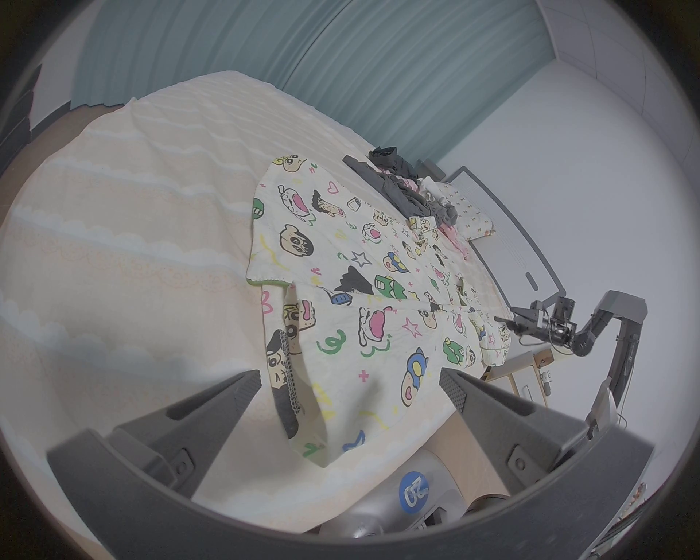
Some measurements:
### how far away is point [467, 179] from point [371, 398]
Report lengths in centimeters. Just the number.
209.3

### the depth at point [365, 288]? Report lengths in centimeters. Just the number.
20.0

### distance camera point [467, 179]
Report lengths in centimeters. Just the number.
151.7

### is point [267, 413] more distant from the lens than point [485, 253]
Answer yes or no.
no

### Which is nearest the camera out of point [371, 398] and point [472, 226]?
point [371, 398]

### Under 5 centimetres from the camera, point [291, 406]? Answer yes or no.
no

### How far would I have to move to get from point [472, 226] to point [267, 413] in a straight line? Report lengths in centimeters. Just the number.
163.3

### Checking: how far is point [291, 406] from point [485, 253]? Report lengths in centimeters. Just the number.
173.4

